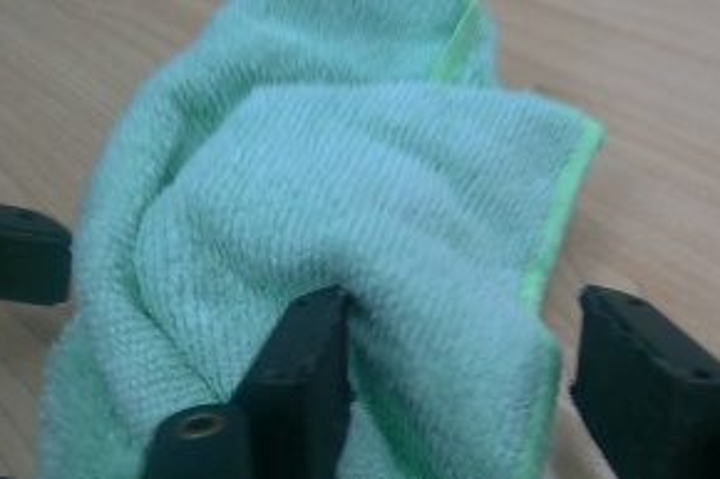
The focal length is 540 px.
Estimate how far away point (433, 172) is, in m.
0.103
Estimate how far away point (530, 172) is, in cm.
11.4
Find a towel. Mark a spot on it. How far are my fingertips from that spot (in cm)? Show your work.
Where the fingertips would meet: pixel (460, 338), depth ≈ 11.2 cm
Towel: pixel (326, 157), depth ≈ 10.0 cm
Ahead = object depth − fingertip depth = 10.0 − 11.2 = -1.2 cm
Right of the fingertips ≈ -2.6 cm
Down from the fingertips ≈ -3.5 cm
Distance = √(ahead² + right² + down²) = √((-1.2)² + (-2.6)² + (-3.5)²) = 4.5 cm
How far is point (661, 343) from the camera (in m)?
0.078
